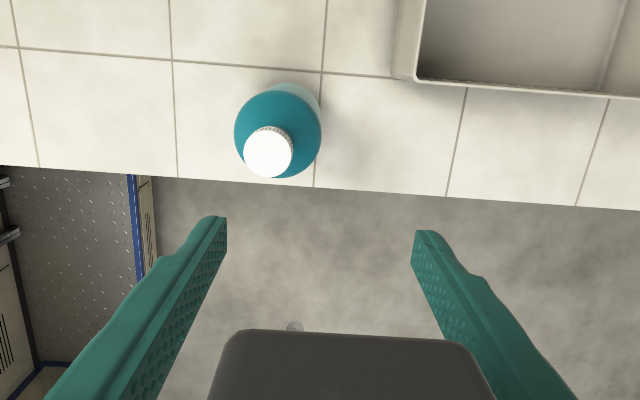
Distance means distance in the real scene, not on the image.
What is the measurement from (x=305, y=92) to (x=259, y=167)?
198 millimetres

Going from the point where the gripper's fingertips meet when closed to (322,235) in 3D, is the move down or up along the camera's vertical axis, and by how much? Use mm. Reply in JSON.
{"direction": "down", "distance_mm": 96}

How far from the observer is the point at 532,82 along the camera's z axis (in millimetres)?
573

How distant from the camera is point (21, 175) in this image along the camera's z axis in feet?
3.26

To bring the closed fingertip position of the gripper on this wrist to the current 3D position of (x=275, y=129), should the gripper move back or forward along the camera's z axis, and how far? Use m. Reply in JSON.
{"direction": "forward", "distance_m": 0.185}

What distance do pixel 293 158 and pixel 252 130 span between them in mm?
51

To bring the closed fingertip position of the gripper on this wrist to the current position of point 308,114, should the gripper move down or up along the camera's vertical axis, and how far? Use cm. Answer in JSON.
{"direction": "up", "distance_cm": 10.9}

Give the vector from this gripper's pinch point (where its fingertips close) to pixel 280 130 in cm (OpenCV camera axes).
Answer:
(-3.7, -8.2, 18.6)

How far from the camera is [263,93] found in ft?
1.36

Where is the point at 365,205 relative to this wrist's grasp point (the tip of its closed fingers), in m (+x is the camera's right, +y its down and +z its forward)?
(0.141, -0.001, 1.030)

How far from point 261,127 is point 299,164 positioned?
0.06m

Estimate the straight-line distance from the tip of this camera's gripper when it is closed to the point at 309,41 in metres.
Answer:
0.46

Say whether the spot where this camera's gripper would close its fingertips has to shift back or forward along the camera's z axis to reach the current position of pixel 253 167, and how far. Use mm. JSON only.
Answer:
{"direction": "forward", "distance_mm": 184}

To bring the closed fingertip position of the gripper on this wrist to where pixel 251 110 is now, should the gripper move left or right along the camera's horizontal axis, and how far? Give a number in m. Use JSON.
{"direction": "left", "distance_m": 0.072}

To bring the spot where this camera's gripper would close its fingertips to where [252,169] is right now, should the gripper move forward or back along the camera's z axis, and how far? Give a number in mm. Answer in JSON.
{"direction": "forward", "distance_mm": 184}

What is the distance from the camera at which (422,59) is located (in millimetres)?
561

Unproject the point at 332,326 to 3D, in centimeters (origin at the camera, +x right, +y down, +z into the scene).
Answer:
(4.4, 44.4, 135.0)

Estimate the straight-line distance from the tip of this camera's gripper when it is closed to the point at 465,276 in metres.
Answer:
0.06

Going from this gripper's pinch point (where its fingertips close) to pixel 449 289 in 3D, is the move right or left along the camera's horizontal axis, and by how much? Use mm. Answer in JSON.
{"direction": "right", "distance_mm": 41}

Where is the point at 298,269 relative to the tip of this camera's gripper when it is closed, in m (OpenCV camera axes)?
(-0.071, 0.212, 1.105)
